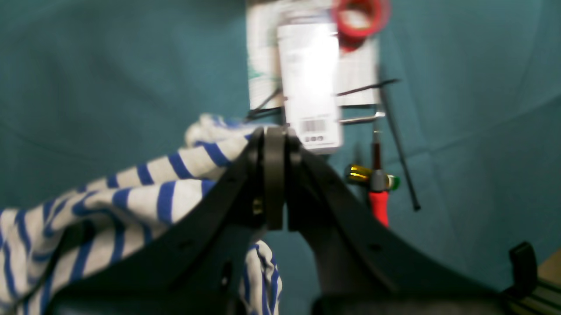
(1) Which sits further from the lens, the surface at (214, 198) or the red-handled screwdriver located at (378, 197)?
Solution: red-handled screwdriver located at (378, 197)
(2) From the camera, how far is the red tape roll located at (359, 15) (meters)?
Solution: 0.228
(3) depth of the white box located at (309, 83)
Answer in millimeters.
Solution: 206
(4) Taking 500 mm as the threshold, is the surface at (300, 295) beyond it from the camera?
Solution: Nope
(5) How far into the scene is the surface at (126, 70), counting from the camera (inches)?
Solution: 8.2
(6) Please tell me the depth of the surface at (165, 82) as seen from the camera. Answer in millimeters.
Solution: 212
